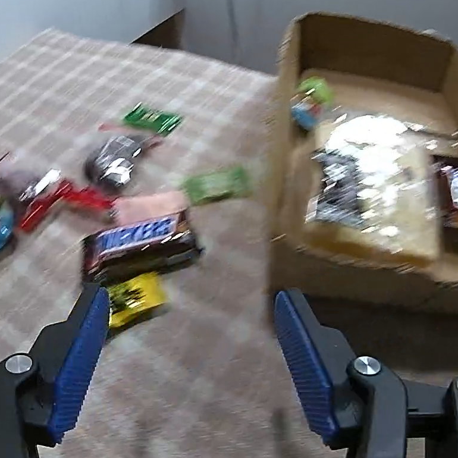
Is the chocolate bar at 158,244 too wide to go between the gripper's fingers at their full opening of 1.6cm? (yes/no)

yes

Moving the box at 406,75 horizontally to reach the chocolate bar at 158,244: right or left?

left

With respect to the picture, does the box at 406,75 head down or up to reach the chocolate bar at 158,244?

down

